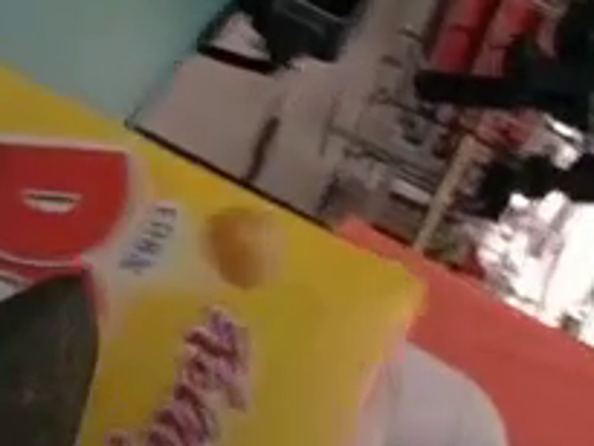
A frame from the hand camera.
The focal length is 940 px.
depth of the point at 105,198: 11.8 centimetres
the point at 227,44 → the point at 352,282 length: 29.0 centimetres
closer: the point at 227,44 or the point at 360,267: the point at 360,267
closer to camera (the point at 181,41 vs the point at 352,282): the point at 352,282
